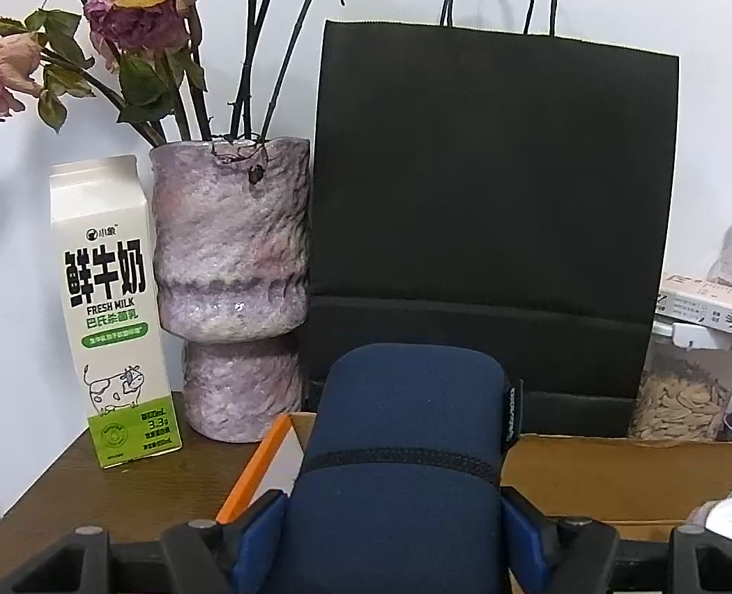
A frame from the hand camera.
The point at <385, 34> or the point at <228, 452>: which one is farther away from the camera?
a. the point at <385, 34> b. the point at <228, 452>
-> b
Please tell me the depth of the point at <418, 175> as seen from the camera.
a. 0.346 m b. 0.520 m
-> a
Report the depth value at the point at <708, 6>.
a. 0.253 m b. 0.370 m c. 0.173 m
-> b
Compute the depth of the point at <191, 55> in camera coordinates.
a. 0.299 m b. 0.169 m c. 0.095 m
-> a
